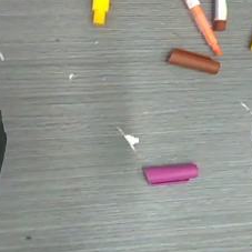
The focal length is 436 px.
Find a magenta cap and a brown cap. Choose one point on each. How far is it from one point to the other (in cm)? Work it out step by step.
Magenta cap: pixel (170, 173), depth ≈ 33.6 cm
Brown cap: pixel (193, 61), depth ≈ 34.9 cm
Offset across the image ≈ 8.9 cm
Depth offset = 34.9 − 33.6 = 1.3 cm
Total distance = √(offset across the image² + depth offset²) = √(8.9² + 1.3²) = 9.0 cm
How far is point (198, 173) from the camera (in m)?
0.34
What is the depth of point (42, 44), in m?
0.35
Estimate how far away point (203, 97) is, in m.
0.36
